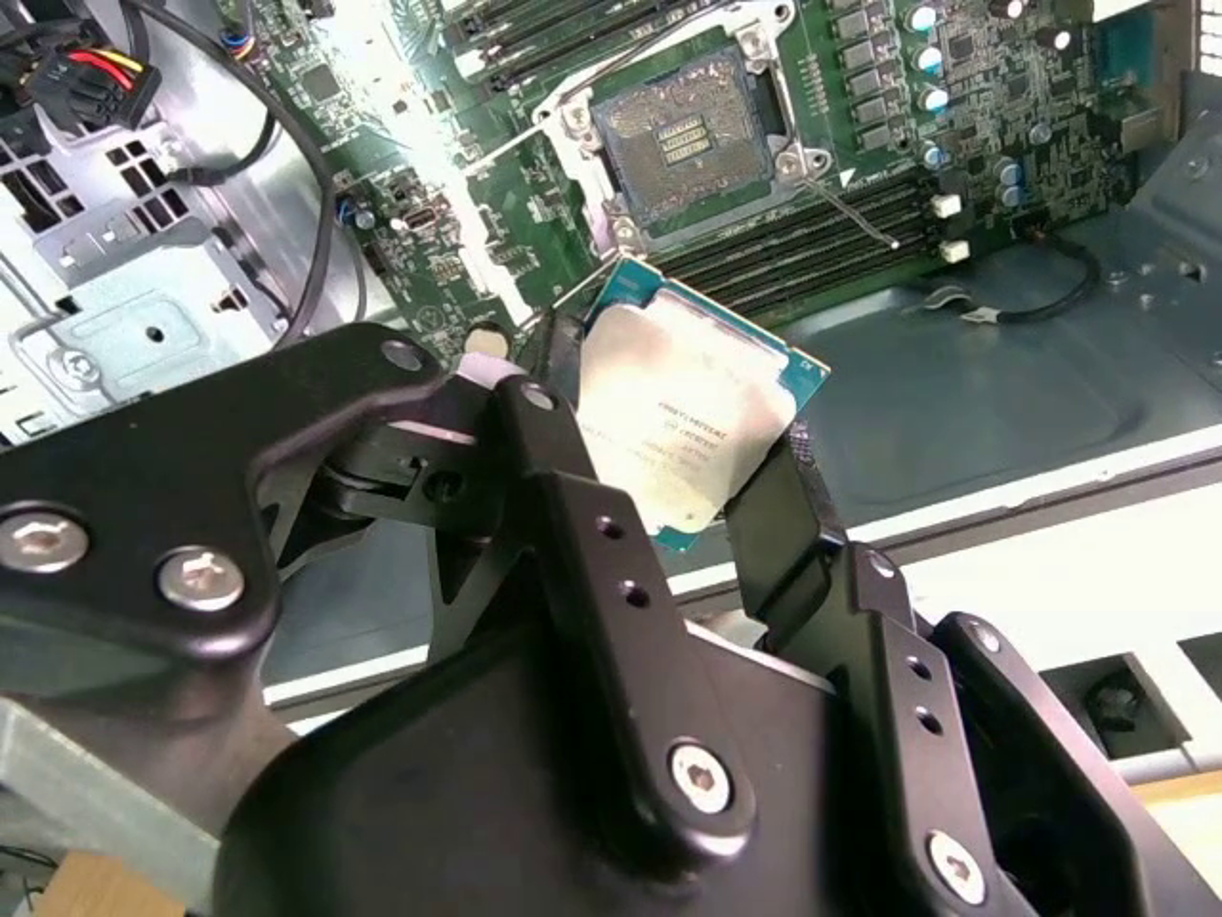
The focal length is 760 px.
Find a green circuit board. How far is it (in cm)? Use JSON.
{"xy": [697, 94], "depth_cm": 28.4}
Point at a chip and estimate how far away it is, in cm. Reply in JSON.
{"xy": [680, 134], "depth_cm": 29.2}
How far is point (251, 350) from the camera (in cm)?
26.2
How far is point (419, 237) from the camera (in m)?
0.322
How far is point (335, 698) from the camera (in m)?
0.262
